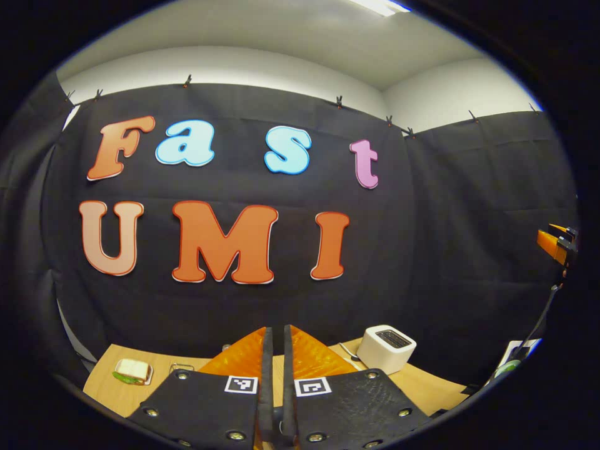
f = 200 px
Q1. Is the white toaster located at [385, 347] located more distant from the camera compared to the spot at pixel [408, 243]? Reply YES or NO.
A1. NO

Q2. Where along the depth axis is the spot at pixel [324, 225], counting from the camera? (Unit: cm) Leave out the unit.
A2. 69.7

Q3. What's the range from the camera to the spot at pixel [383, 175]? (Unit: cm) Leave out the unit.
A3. 86.5

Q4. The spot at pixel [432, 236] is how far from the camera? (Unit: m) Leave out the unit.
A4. 0.874

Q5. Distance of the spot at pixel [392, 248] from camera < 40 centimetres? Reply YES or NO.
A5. NO

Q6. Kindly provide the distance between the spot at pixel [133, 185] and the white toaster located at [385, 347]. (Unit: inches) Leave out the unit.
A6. 38.5

